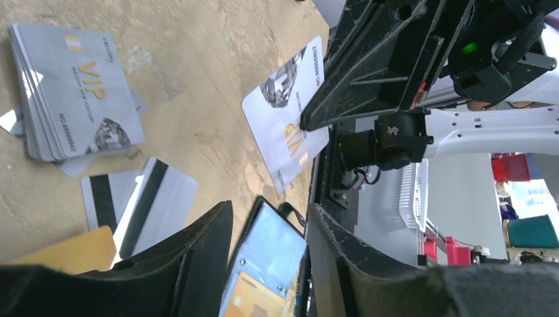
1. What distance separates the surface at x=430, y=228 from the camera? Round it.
Close to 87 cm.
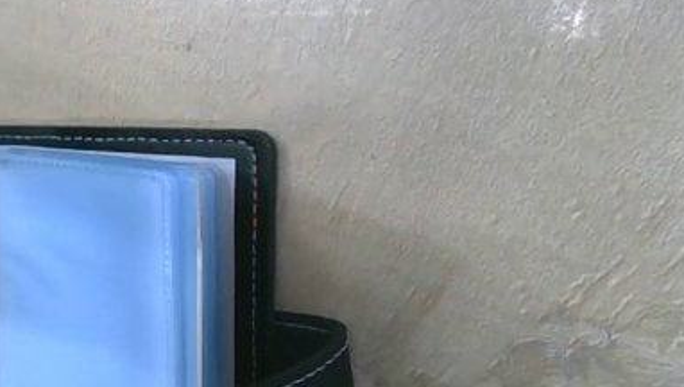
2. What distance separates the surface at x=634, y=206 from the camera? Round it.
Close to 15 cm.
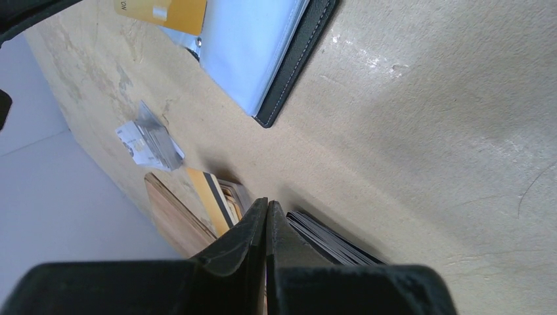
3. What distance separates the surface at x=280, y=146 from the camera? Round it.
Close to 21 cm.
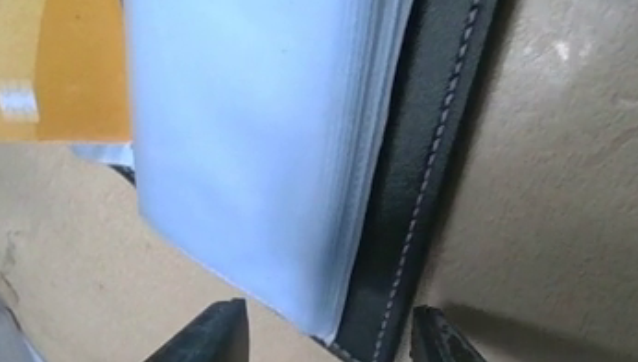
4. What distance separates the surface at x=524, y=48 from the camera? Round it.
Close to 12 cm.
